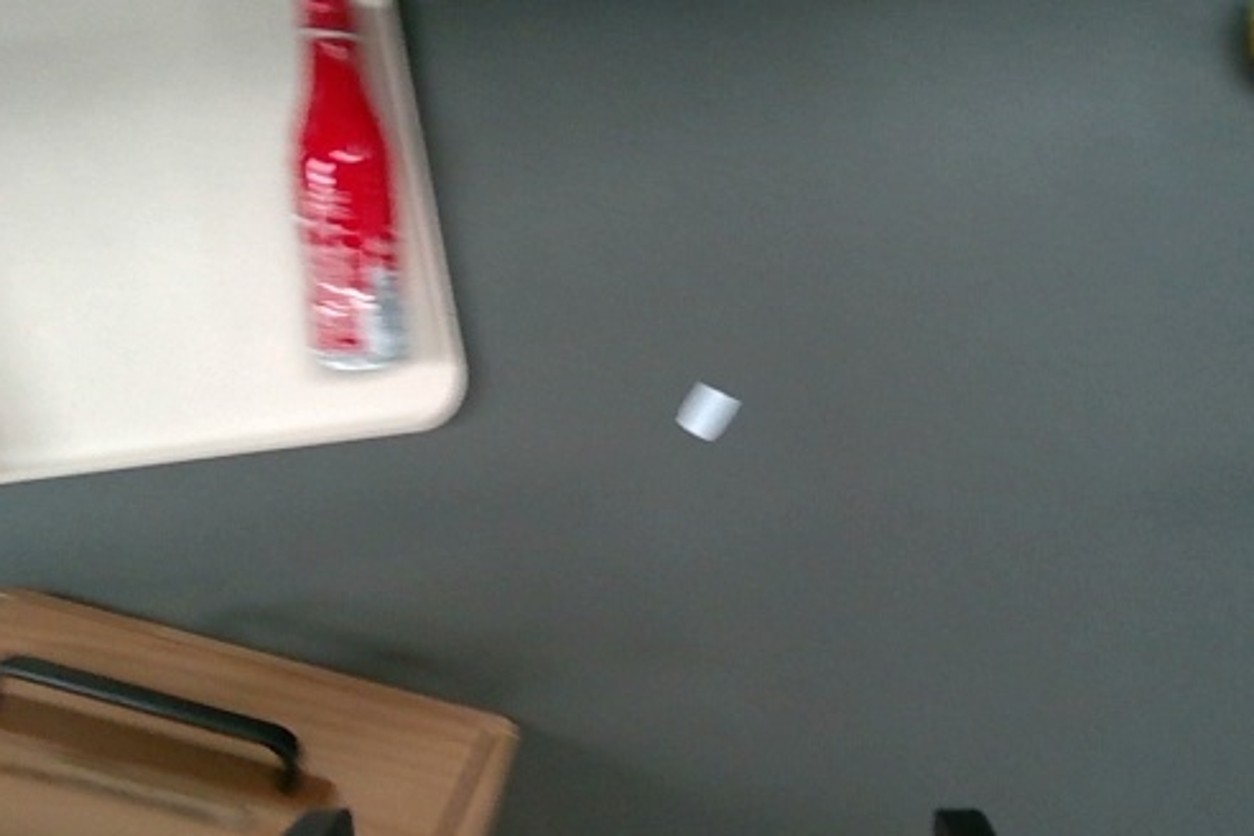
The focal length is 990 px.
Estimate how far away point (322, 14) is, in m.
0.52
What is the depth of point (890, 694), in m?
0.64
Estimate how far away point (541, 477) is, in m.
0.60
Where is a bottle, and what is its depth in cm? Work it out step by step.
Location: (345, 169)
Edges: (296, 185), (390, 175)
Size in pixels = sqrt((390 - 296)**2 + (185 - 175)**2) = 95 px
Physical size ~ 5.0 cm
Distance = focal length * physical size / size in pixels = 990 * 5.0 / 95 = 52.1 cm
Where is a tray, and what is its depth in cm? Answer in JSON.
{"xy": [85, 245], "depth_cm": 55.7}
